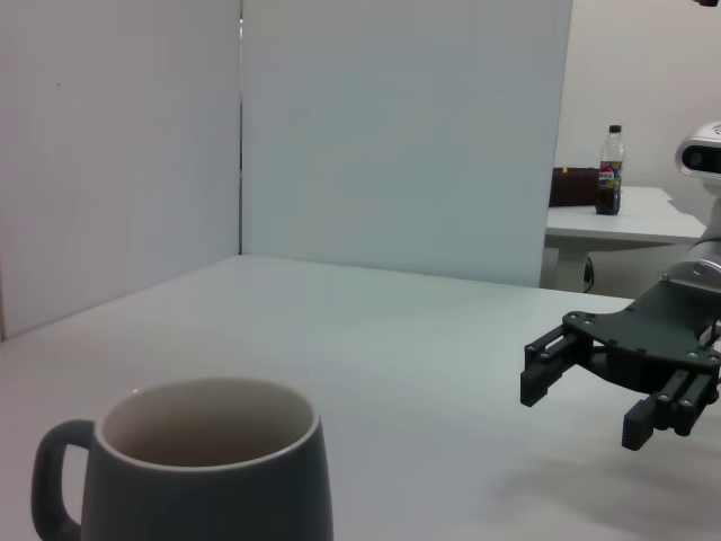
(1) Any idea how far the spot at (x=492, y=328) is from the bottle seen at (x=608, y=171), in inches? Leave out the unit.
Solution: 49.7
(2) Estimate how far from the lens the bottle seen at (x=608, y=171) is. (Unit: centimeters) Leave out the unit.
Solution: 176.1
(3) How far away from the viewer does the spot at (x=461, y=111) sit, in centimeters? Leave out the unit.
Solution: 78.6
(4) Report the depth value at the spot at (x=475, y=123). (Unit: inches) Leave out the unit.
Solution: 30.9
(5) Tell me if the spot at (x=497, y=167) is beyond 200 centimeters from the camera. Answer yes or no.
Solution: no
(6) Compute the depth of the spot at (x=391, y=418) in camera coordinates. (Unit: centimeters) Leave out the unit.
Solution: 45.3
